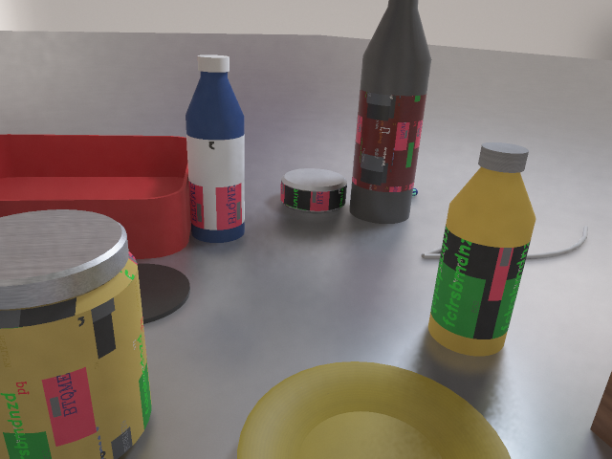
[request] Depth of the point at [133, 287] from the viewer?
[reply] Its depth is about 0.247 m.
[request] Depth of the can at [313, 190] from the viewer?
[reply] Its depth is about 0.592 m.
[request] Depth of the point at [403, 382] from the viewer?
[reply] Its depth is about 0.313 m.
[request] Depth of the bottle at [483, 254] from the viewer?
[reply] Its depth is about 0.332 m.
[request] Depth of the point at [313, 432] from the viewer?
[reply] Its depth is about 0.284 m.
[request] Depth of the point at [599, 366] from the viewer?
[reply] Its depth is about 0.359 m.
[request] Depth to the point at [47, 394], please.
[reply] I'd say 0.222 m.
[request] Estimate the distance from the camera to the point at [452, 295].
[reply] Approximately 0.355 m.
